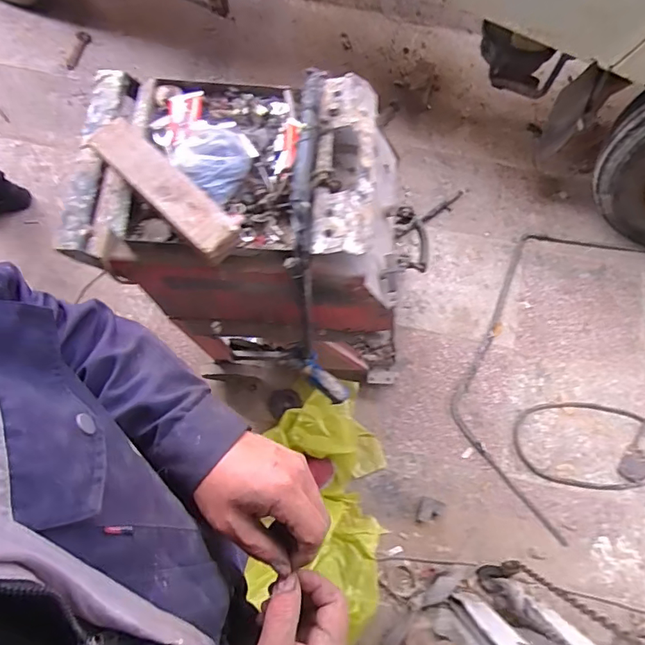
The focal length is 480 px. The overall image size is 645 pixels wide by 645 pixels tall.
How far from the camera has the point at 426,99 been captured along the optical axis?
1.94 meters

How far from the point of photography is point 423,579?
137.3cm

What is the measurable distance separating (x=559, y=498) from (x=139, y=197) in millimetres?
1422

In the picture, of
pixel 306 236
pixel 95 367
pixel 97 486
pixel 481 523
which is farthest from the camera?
pixel 481 523

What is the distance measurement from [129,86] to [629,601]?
1794 mm

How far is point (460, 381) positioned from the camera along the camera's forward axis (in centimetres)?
155.6

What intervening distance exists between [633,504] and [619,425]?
0.23 m

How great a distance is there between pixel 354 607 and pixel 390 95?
1844 mm

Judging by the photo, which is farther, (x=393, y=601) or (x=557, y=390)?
(x=557, y=390)

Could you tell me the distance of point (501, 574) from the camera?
1348 millimetres

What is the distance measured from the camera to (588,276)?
1.67 m

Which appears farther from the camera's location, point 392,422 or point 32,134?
point 32,134

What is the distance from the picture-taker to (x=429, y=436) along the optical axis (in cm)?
151.0

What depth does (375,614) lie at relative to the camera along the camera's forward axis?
4.454 feet

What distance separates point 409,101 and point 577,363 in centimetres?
119.1

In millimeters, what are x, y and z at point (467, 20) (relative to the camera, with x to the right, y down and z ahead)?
(676, -1404, 2236)

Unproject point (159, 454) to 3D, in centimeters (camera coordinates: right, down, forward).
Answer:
(-13.8, 11.2, 40.6)

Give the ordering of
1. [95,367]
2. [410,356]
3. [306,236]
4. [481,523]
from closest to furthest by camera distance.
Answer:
1. [95,367]
2. [306,236]
3. [481,523]
4. [410,356]

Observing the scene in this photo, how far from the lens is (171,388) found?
427 millimetres

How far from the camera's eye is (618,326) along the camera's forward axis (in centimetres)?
161.6

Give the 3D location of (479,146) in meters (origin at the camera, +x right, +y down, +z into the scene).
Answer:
(0.605, -0.677, 1.847)

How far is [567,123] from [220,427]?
5.307 feet
